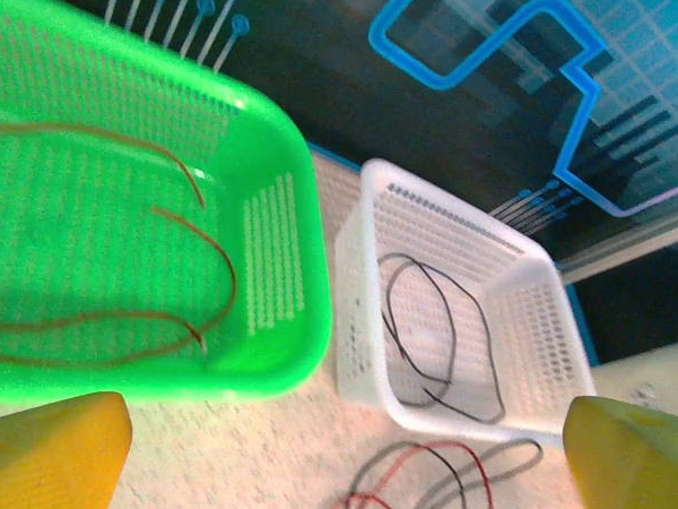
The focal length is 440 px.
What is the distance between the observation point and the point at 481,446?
519 millimetres

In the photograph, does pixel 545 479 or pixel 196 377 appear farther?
pixel 545 479

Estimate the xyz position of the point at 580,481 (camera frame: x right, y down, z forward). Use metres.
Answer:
(0.049, 0.046, 0.087)

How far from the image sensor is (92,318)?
1.042 ft

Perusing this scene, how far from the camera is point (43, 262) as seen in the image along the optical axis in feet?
1.03

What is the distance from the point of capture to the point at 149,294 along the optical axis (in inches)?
13.82

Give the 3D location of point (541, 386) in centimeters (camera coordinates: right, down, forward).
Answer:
(25.8, 16.7, 55.4)

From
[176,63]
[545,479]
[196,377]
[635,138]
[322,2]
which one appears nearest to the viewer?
[196,377]

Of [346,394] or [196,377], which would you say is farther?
[346,394]

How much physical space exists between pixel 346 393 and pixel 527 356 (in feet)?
0.98

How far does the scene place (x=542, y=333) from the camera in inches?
22.77

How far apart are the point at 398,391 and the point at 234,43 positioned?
408 millimetres

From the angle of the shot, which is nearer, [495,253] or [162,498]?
[162,498]

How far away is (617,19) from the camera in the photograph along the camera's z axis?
461 millimetres

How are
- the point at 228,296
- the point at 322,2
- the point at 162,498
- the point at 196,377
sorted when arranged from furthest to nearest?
the point at 322,2
the point at 228,296
the point at 162,498
the point at 196,377

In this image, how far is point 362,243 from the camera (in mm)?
394

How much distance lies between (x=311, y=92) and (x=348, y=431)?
37.8cm

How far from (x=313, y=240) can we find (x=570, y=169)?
49.4 centimetres

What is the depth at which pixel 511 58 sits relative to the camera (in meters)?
0.49

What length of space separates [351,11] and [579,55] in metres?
0.27

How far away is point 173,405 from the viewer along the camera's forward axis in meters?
0.33

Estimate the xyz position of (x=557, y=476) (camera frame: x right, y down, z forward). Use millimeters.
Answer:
(294, 299, 584)

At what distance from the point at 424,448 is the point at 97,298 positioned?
1.145ft
